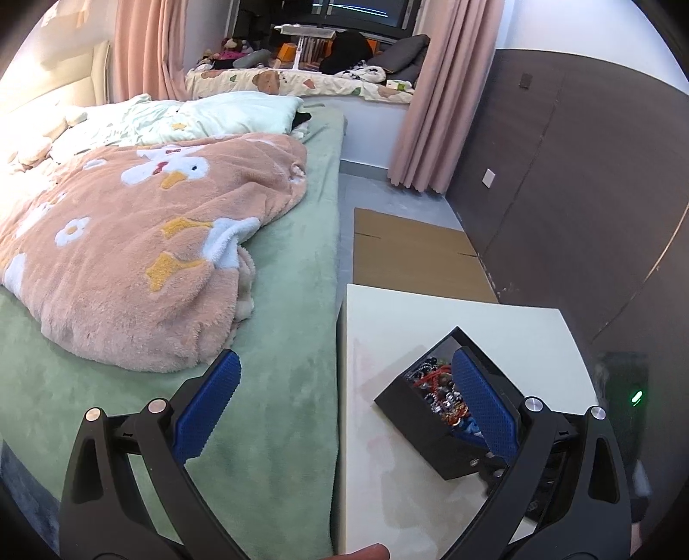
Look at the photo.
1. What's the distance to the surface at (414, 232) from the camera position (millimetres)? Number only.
1366
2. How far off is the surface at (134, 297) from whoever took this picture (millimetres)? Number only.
194
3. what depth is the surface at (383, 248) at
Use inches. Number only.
47
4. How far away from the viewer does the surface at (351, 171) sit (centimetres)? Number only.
174
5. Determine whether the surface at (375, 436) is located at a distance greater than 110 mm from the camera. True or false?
true
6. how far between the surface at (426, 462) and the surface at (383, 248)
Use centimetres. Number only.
105
